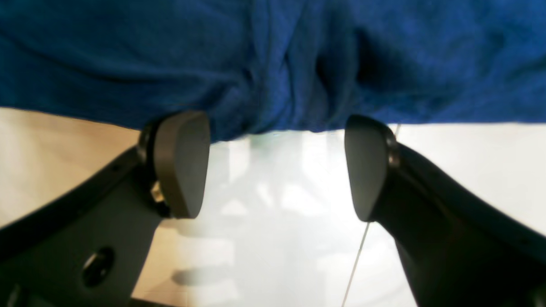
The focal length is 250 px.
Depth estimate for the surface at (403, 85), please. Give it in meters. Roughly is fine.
Approximately 0.15 meters.
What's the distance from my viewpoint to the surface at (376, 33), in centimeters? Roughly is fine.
Approximately 14 centimeters.
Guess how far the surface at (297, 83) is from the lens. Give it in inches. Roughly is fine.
Approximately 6 inches.
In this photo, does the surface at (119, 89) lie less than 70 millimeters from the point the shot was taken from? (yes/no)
No.
